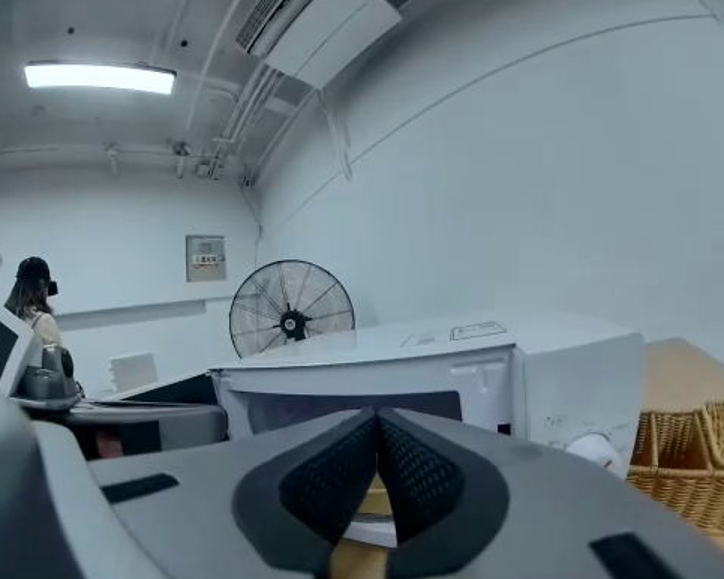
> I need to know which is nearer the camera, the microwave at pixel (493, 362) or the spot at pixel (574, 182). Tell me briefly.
the microwave at pixel (493, 362)
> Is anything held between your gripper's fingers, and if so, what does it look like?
Unclear; something yellowish and white shows between them
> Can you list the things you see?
Microwave, fan, wicker baskets, person, ceiling light, wall panel, gripper
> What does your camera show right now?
A gripper with dark textured fingers is in front of an open white microwave in a white-walled room, with a large fan, wicker baskets and a person in the background.
